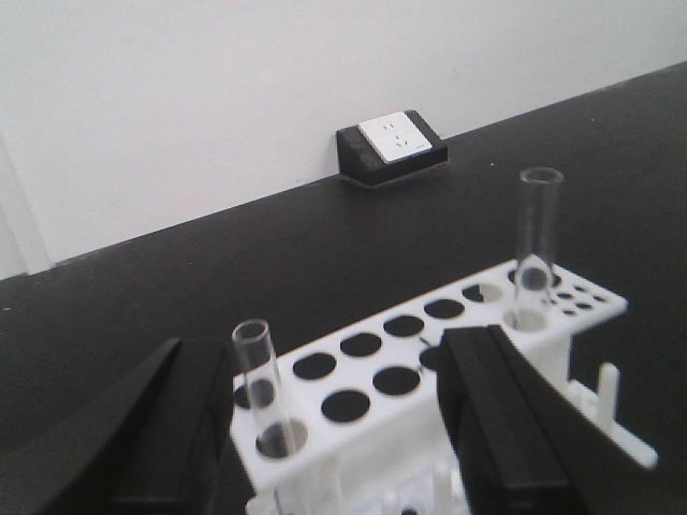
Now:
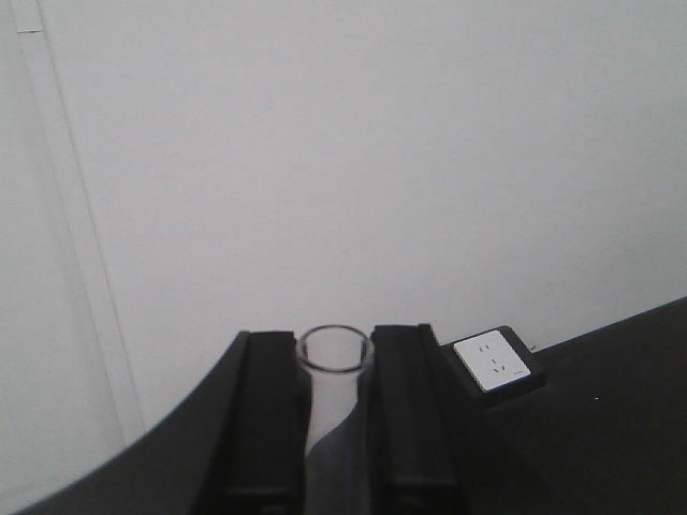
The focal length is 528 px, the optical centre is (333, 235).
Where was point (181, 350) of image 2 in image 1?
[53, 108]
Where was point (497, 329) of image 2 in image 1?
[403, 112]
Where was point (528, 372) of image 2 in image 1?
[430, 146]
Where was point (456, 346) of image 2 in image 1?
[361, 124]
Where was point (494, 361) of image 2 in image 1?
[397, 137]
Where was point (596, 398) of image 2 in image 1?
[492, 164]
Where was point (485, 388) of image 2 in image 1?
[387, 160]
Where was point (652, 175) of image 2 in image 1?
out of view
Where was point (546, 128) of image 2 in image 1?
out of view
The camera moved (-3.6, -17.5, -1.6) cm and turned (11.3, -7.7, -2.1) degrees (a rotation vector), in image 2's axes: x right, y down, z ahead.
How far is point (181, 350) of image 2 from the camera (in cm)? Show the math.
Same point in image 1: (53, 108)
Lens distortion: small
Without the rotation = (53, 108) rotated by (-11.3, 7.7, 2.1) degrees = (147, 211)
Shift in y = 211 - 350 = -139 px
Pixels from centre = 211 - 235 = -24 px
Depth = (focal length · move down - pixels from centre · move ahead) / shift = (528 · (-17.5) - (-24) · (-1.6)) / (-139) = (-9240 - 38.4) / (-139) = -9278.4 / (-139) = 66.8 cm
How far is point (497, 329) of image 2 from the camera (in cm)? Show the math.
Same point in image 1: (403, 112)
Lens distortion: small
Without the rotation = (403, 112) rotated by (-11.3, 7.7, 2.1) degrees = (477, 220)
Shift in y = 220 - 329 = -109 px
Pixels from centre = 220 - 235 = -15 px
Depth = (focal length · move down - pixels from centre · move ahead) / shift = (528 · (-17.5) - (-15) · (-1.6)) / (-109) = (-9240 - 24) / (-109) = -9264 / (-109) = 85.0 cm
